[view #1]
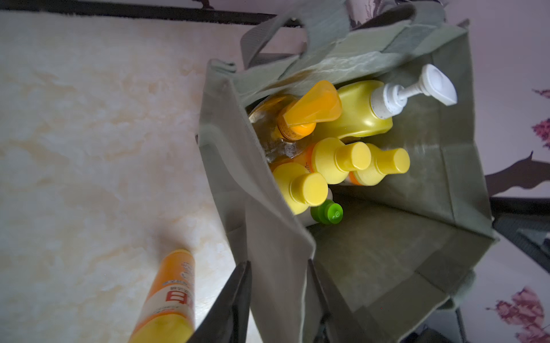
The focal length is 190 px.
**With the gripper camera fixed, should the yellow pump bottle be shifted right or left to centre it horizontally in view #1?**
left

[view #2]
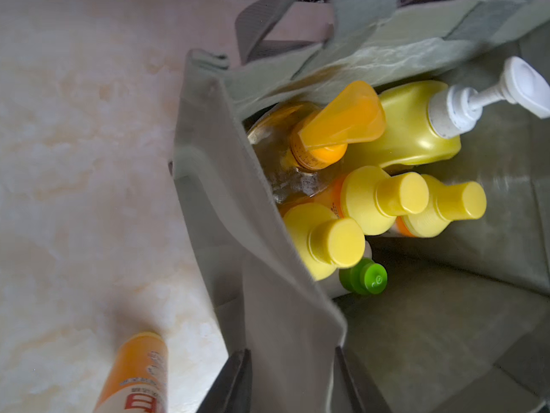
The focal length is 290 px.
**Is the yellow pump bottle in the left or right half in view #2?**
right

